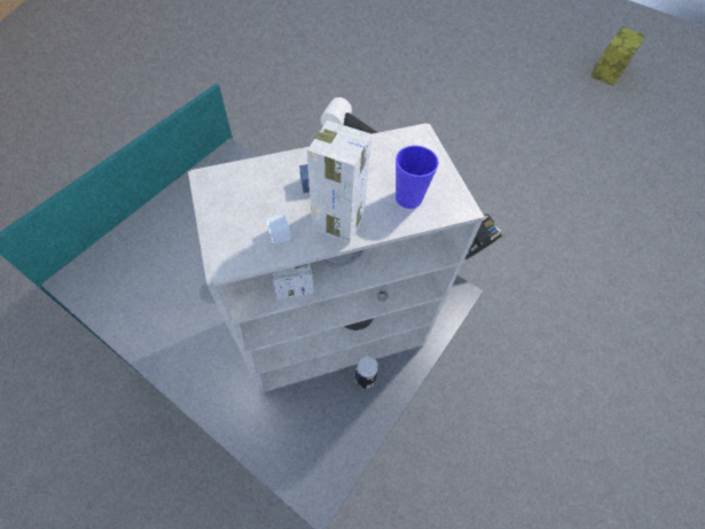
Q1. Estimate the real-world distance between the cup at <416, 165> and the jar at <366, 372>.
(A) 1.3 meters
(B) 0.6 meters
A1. (B)

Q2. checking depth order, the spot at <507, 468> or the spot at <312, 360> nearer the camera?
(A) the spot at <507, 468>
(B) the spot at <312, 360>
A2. (B)

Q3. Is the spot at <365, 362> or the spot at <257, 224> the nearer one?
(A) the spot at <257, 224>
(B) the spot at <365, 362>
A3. (A)

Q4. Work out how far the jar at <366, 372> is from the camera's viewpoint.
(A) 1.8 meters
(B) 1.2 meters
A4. (B)

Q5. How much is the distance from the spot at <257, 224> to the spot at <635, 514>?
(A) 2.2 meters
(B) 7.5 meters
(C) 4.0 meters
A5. (A)

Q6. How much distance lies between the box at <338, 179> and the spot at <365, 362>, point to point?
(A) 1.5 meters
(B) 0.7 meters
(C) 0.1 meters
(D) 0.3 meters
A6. (B)

